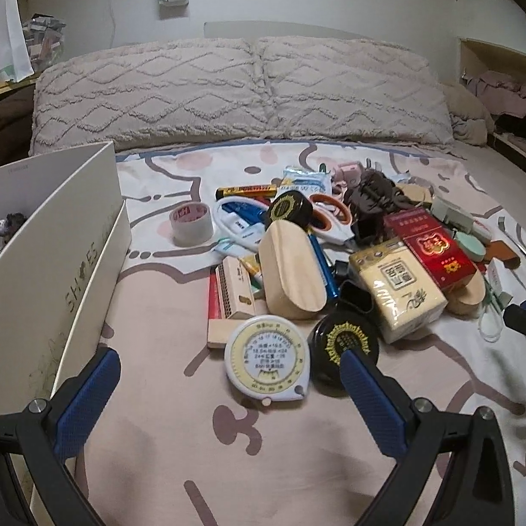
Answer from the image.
> Which direction, right or left, would a robot push the white shoe box at (x=16, y=289) to get it to the black round tin at (x=344, y=339)?
(A) left
(B) right
B
> Choose right or left: which side of the tissue pack is the white shoe box at (x=16, y=289) on in the image?
(A) left
(B) right
A
> Is the white round tape measure found to the left or right of the tissue pack in this wrist-cam image?
(A) left
(B) right
A
> Imagine someone sliding the tape roll over to the white shoe box at (x=16, y=289). Right or left, in the image?
(A) right
(B) left
B
> Up or down in the image: which way must the black round tin at (x=344, y=339) move to reach the tape roll?
(A) down
(B) up
B
> If someone dragged the tape roll to the white round tape measure, would that drag bring the object closer to the camera or farther from it?
(A) closer
(B) farther
A
> in the photo, does the white round tape measure have to go down or up to get to the tape roll?
(A) down
(B) up
B
